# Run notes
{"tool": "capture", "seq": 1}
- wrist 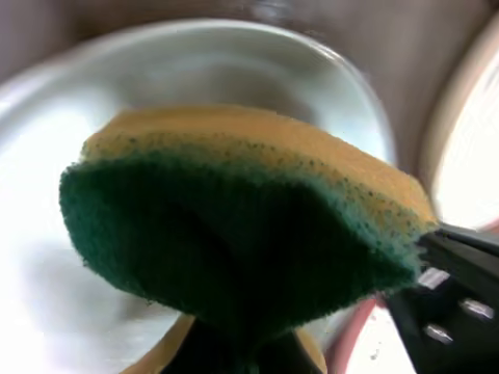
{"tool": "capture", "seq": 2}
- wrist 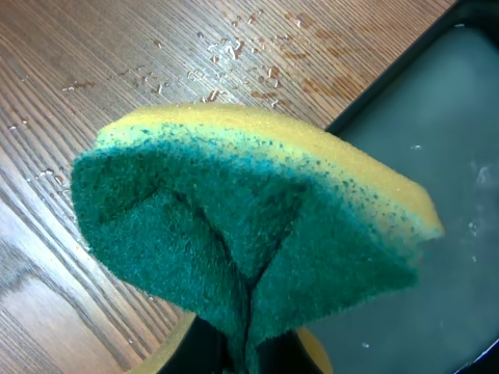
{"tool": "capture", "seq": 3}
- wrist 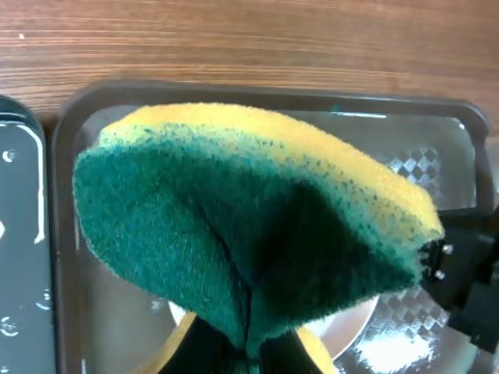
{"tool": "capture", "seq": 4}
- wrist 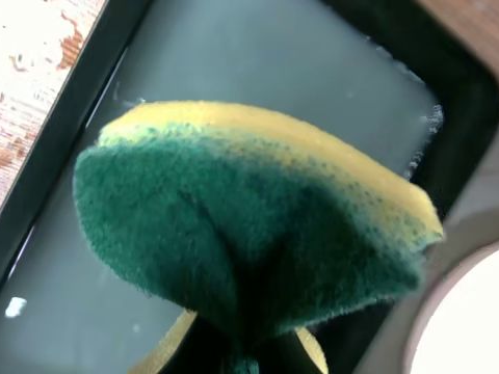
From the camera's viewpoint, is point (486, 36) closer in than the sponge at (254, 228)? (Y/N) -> N
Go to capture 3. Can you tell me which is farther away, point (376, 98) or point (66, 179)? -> point (376, 98)
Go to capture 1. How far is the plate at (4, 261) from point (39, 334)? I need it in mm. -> roughly 31mm
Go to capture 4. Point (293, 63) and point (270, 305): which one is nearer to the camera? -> point (270, 305)
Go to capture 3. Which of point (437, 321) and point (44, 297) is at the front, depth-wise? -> point (44, 297)
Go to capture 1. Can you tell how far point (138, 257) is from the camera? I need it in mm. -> roughly 70mm
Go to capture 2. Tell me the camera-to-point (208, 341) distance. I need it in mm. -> roughly 66mm
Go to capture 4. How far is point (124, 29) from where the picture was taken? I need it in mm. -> roughly 146mm
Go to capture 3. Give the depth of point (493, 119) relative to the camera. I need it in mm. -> roughly 370mm
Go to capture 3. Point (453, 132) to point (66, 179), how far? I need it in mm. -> roughly 359mm
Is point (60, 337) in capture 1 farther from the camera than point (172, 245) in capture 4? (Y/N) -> Y
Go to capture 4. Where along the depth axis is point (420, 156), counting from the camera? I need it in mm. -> roughly 206mm
